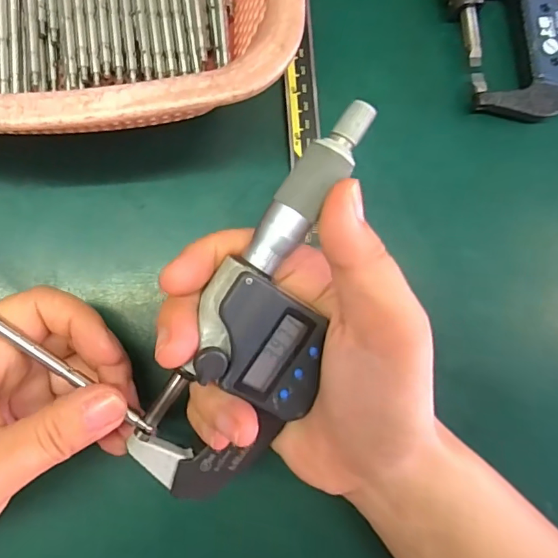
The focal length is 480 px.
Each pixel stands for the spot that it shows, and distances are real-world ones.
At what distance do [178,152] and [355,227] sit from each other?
12.7 centimetres

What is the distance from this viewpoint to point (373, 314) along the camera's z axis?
16.6 cm

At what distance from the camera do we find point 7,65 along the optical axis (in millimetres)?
219

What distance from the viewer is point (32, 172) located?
0.750 feet

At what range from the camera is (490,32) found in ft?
0.949

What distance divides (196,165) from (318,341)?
0.123 meters

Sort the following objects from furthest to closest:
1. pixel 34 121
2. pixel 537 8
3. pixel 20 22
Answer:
pixel 537 8 → pixel 20 22 → pixel 34 121

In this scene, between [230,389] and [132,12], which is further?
[132,12]

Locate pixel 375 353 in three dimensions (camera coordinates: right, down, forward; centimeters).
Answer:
(2.9, 2.4, 16.7)

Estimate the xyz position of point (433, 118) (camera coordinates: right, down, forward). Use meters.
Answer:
(0.079, -0.087, 0.273)

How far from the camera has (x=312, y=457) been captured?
192 mm

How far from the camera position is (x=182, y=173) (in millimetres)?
250

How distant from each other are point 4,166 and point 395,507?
23.3cm

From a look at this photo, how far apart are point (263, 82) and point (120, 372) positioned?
4.97 inches

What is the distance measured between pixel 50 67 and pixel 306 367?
19.7 cm

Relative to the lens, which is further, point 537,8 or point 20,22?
point 537,8

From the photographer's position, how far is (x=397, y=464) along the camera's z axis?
0.577 feet

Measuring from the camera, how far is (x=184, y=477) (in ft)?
0.623

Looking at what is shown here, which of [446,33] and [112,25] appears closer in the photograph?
[112,25]

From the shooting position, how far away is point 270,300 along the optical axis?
0.167 metres

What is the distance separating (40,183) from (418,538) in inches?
9.08

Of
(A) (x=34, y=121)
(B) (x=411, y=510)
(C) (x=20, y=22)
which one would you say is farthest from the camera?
(C) (x=20, y=22)

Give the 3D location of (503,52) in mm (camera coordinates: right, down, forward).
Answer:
(118, -125, 286)
